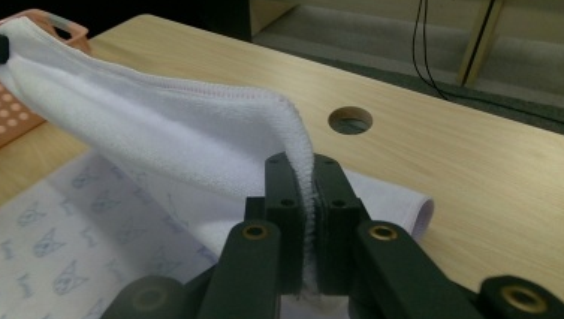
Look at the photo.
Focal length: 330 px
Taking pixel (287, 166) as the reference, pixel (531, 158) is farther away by 20.8 centimeters.
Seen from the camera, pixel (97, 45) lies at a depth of 59.8 centimeters.
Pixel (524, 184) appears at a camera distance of 28.9 centimeters.
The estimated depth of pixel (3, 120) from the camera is 40.0 centimeters.
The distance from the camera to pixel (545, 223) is 26.2 centimeters.
